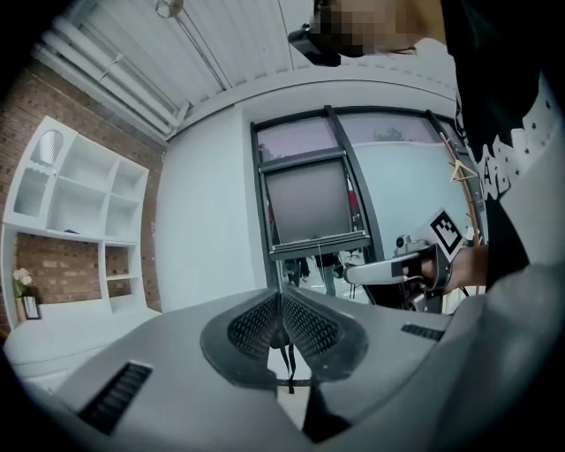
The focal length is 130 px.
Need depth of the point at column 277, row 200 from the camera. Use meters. Approximately 1.27 metres.
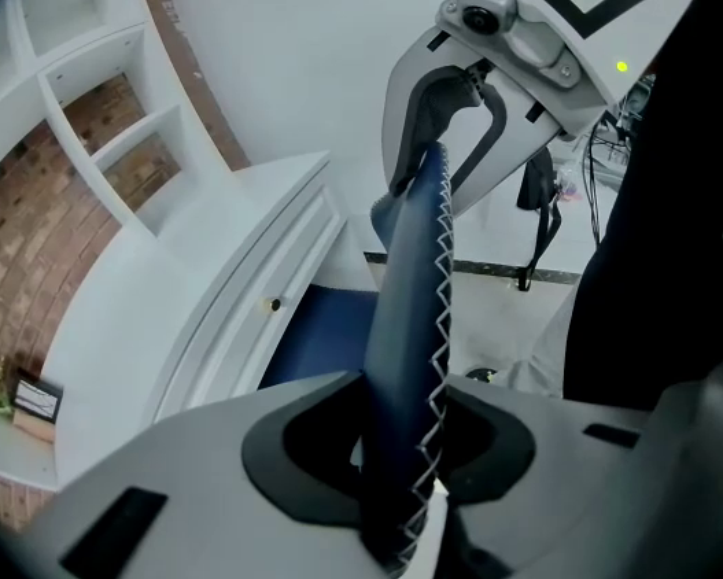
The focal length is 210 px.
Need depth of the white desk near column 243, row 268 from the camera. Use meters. Approximately 0.27 metres.
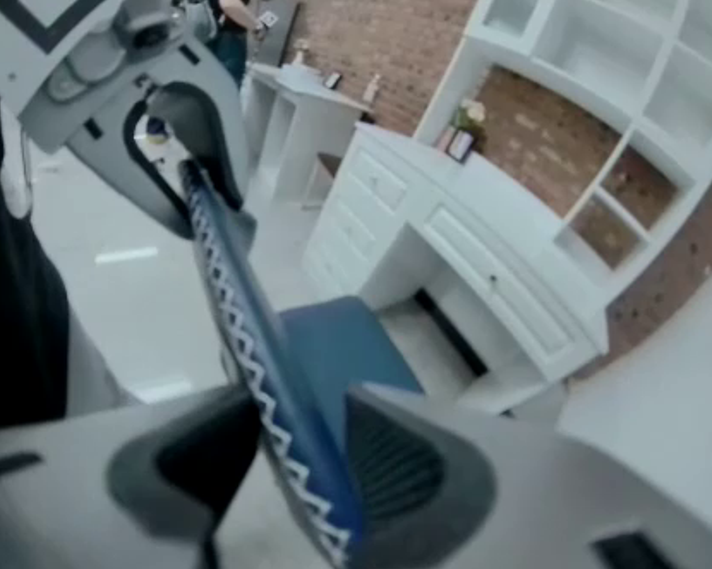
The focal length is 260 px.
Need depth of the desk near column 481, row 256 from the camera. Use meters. Approximately 0.68 metres.
